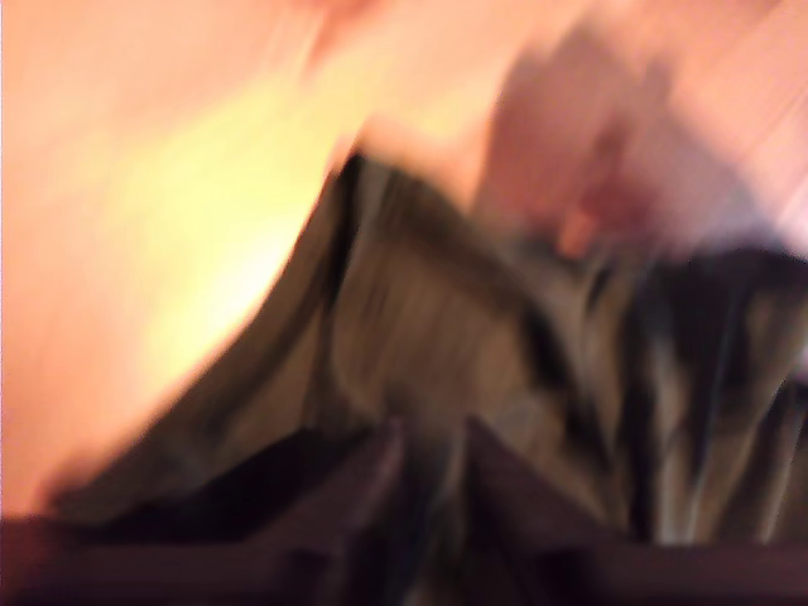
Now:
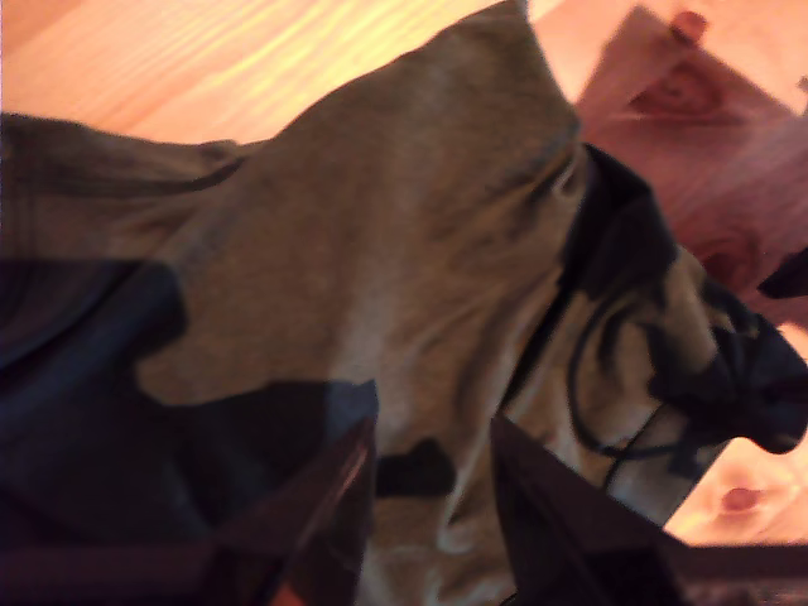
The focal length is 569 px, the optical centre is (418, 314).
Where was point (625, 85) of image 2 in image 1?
[567, 188]
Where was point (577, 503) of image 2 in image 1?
on the gripper
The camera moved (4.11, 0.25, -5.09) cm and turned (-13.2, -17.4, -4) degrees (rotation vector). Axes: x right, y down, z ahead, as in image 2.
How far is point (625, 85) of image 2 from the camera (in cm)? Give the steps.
Match in image 1: (567, 188)
Lens distortion: small
With the camera's turn undone = (567, 188) rotated by (13.2, 17.4, 4) degrees = (817, 28)
Parallax in x = 817 - 625 = 192 px
Pixels from centre = 817 - 418 = 399 px
Depth = (focal length * move right - pixels from centre * move ahead) / parallax = (569 * 4.11 - 399 * (-5.09)) / 192 = (2338.59 - (-2030.91)) / 192 = 4369.5 / 192 = 22.8 cm
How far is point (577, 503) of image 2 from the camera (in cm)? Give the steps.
Match in image 1: it moves with the camera, so can't triangulate
Depth ~ 9.0 cm
